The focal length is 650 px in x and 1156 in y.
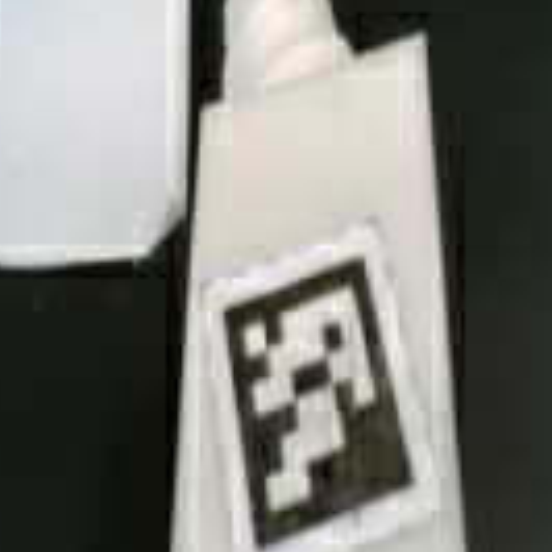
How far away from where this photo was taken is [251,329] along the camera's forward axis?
86mm

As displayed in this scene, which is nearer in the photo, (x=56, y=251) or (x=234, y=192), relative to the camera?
(x=234, y=192)

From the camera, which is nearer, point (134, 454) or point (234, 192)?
point (234, 192)

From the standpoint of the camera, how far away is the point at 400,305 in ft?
0.28

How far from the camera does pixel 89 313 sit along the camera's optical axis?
5.10 inches

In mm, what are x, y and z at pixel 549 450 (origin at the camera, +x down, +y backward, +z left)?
(18, -119, -50)

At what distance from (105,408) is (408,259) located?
0.06m

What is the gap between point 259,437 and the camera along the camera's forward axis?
81 mm

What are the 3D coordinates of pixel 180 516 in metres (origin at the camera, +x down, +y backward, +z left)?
(0.016, -0.079, 0.012)

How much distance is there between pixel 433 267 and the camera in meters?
0.09

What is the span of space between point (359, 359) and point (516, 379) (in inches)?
2.09

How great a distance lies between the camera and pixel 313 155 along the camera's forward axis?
0.315 ft

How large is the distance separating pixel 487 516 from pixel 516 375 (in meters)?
0.02

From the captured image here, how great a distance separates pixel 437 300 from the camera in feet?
0.29

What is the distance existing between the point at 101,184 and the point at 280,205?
0.201ft

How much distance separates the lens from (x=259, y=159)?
9.6 centimetres

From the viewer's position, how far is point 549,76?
150 millimetres

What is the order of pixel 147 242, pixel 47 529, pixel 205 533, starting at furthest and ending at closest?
pixel 147 242
pixel 47 529
pixel 205 533

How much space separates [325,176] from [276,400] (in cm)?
2.2

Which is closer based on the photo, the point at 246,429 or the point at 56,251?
the point at 246,429

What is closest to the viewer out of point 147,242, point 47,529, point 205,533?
point 205,533

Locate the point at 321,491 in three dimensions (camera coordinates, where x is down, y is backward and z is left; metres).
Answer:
(0.015, -0.078, -0.005)
